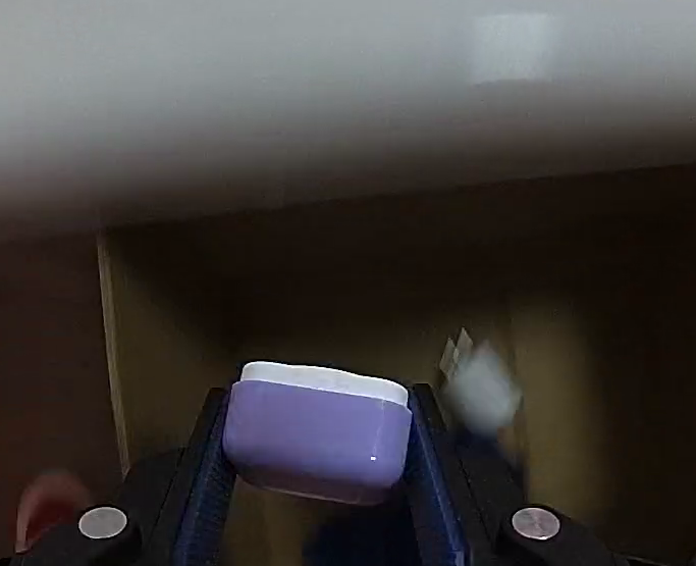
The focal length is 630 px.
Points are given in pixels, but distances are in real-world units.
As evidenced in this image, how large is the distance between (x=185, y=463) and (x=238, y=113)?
0.065 metres

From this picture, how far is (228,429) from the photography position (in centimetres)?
10.4

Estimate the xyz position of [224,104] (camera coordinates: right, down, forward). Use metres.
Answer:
(-0.024, -0.034, 0.116)

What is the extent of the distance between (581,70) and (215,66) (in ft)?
0.252

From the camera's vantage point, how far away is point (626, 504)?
390mm

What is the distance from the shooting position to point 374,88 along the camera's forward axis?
0.389 feet

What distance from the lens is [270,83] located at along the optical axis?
11.7 cm

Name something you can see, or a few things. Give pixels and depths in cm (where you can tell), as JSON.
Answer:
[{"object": "small purple jar", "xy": [316, 439], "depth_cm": 10.2}, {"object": "cardboard box", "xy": [676, 411]}]

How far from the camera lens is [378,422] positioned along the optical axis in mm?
102

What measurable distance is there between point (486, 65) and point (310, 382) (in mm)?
72

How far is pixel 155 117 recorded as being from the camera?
0.115 metres

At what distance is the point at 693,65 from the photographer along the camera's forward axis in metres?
0.127

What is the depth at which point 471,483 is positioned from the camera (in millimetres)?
92

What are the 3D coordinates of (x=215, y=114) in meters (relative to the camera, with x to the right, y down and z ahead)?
(-0.025, -0.032, 0.116)

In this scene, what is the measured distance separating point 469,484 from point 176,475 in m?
0.045
